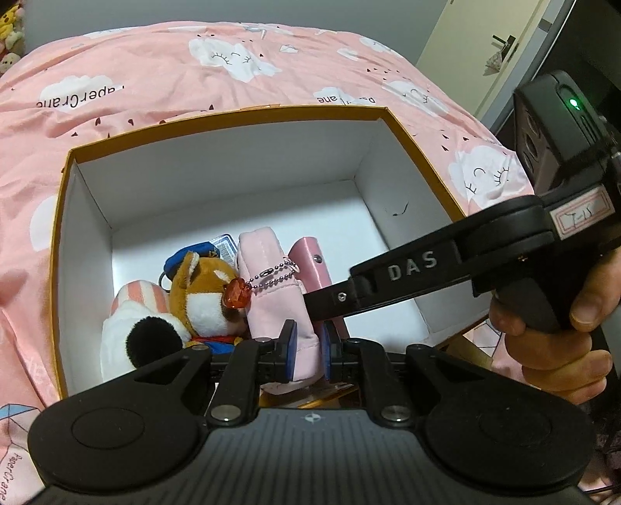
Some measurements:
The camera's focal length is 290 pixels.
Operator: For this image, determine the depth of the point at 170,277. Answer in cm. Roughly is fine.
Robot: roughly 19 cm
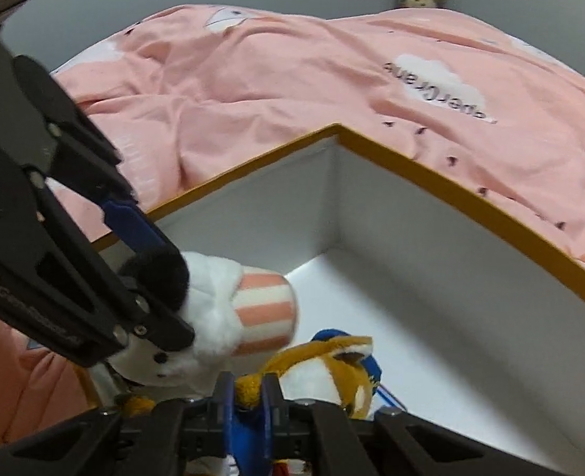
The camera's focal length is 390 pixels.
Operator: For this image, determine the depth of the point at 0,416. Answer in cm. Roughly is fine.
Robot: roughly 20 cm
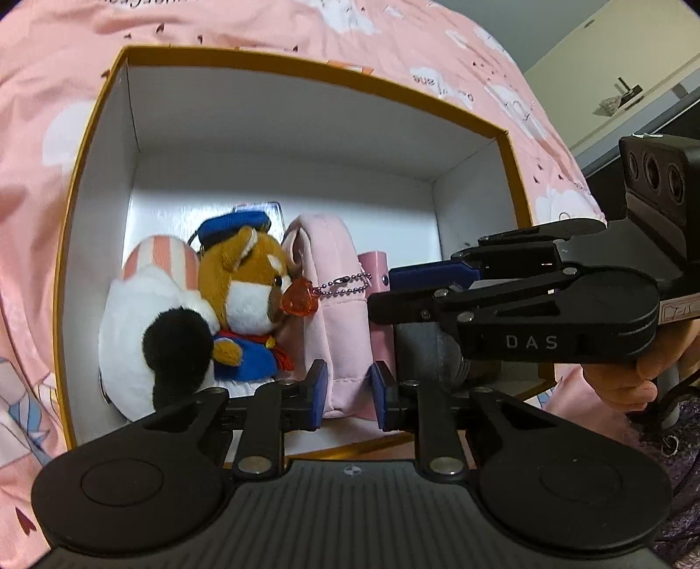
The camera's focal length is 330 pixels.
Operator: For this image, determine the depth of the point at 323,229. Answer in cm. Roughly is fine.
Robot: roughly 17 cm
